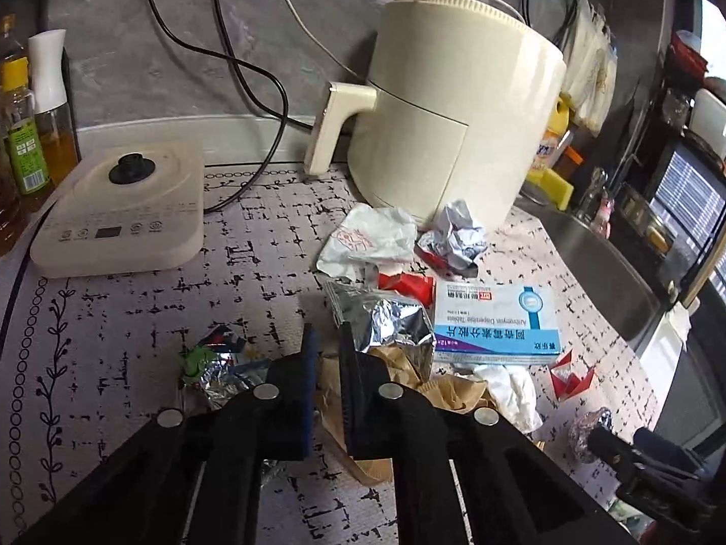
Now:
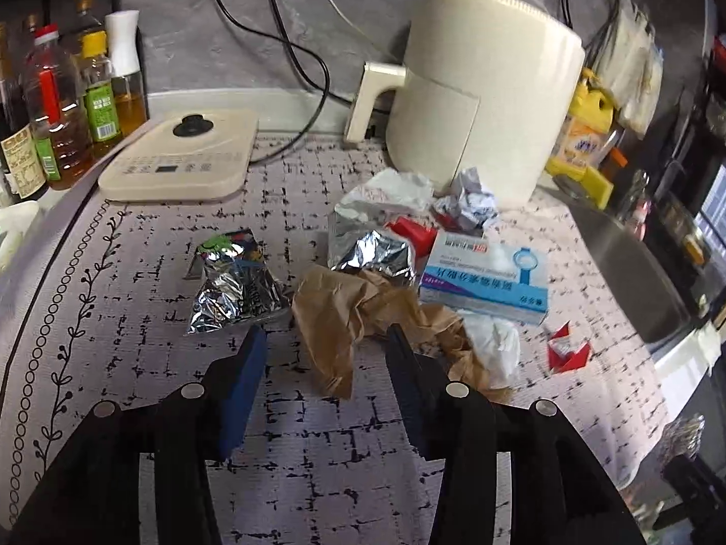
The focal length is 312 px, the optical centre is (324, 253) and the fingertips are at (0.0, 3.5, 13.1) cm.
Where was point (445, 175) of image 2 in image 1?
[427, 208]
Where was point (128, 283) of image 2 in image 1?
[94, 395]
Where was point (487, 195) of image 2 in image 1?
[476, 229]
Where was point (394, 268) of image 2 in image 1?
[414, 338]
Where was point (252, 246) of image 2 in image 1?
[241, 344]
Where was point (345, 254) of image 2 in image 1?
[362, 336]
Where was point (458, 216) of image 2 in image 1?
[447, 255]
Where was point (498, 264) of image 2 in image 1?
[506, 311]
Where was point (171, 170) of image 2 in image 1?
[115, 234]
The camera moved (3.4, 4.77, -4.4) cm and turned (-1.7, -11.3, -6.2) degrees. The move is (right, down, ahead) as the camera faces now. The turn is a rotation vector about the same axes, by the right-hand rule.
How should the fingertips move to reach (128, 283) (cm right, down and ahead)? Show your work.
In image 1: (94, 395)
Lens distortion: too large to triangulate
Estimated depth ≈ 21.9 cm
Right of the camera ≈ -16.1 cm
Down from the camera ≈ 2.4 cm
From the fingertips = (right, down, depth) − fingertips = (-16.1, 2.4, 21.9) − (0.0, 3.5, 13.1) = (-16.1, -1.1, 8.8) cm
Would closing now pinch that exact spot? no
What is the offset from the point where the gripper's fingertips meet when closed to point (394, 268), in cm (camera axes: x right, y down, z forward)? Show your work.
In image 1: (414, 338)
Lens distortion: small
With the camera's turn undone = (414, 338) rotated by (1.7, 11.3, 6.2) degrees = (474, 348)
Disparity in x = 474 − 394 = 80 px
Pixels from centre = 474 − 324 = 150 px
Depth = (focal length × move right − pixels from centre × move ahead) ÷ disparity = (312 × 3.4 − 150 × (-4.4)) ÷ 80 = (1060.8 − (-660)) ÷ 80 = 1720.8 ÷ 80 = 21.5 cm
Right of the camera = (x − centre x) × depth ÷ focal length = (394 − 324) × 21.5 ÷ 312 = 4.8 cm
Down from the camera = (y − centre y) × depth ÷ focal length = (268 − 253) × 21.5 ÷ 312 = 1.0 cm
From the fingertips = (right, down, depth) − fingertips = (4.8, 1.0, 21.5) − (0.0, 3.5, 13.1) = (4.8, -2.5, 8.4) cm
Would closing now pinch that exact spot? no
